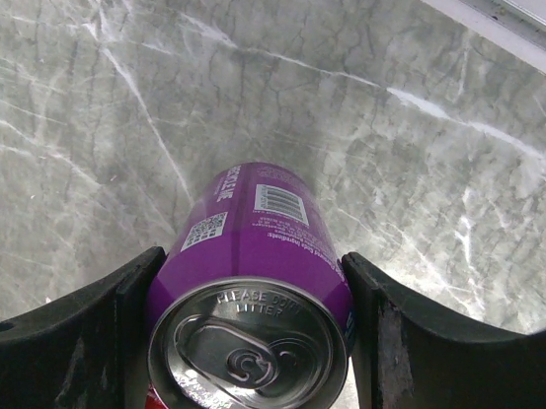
the spot at (496, 347) depth from viewpoint: 4.9 centimetres
the spot at (45, 308) observed depth: 8.7 centimetres
Euclidean the spot at (45, 308)–the spot at (542, 228): 22.2 centimetres
distance between the spot at (496, 347) and the spot at (456, 361): 1.1 centimetres
greater camera distance (the spot at (412, 117), the spot at (419, 366)): The spot at (412, 117)
